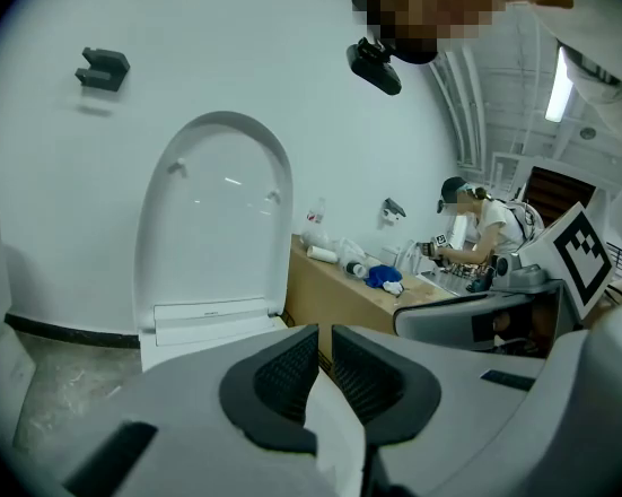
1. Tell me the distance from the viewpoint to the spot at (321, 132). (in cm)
Somewhere near 72.8 cm.
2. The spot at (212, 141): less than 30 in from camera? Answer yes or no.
Yes.
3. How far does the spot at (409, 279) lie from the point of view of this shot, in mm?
The spot at (409, 279) sits about 672 mm away.
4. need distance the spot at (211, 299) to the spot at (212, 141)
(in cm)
39.4 cm or so.
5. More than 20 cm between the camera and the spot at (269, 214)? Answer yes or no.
Yes.
